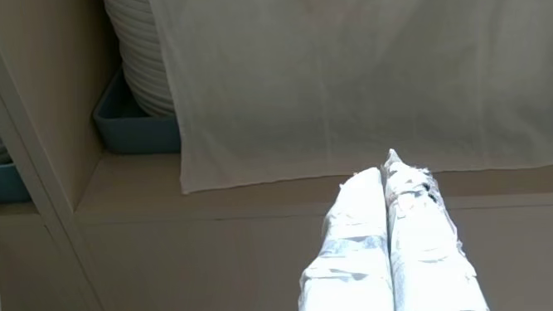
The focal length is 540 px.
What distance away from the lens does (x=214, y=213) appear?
489mm

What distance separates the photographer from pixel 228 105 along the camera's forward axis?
508 mm

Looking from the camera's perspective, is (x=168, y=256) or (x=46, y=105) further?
(x=168, y=256)

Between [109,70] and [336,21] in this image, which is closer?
[336,21]

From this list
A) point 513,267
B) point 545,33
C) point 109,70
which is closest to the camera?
point 545,33

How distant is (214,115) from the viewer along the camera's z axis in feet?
1.688

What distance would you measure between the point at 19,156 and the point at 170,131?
0.434ft

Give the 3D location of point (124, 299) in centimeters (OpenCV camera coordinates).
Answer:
(-15.5, 14.9, 55.9)

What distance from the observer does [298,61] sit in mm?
490

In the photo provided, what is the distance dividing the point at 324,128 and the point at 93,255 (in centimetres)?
25.0

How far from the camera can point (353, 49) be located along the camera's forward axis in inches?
19.17

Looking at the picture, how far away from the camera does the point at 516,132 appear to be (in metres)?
0.488

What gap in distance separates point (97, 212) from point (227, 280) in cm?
13.8

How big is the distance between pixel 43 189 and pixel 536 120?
1.474 ft

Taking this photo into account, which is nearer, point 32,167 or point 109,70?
point 32,167

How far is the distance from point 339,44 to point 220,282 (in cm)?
25.8

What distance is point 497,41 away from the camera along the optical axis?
0.464m

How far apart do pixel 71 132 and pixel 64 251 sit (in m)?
0.113

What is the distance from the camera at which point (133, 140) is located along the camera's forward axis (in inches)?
21.50

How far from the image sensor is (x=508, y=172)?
0.483m

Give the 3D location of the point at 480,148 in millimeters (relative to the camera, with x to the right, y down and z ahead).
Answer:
(194, -8, 493)

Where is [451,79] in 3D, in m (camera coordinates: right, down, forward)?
(0.160, -0.070, 0.482)

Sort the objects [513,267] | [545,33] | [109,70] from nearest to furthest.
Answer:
[545,33] → [513,267] → [109,70]
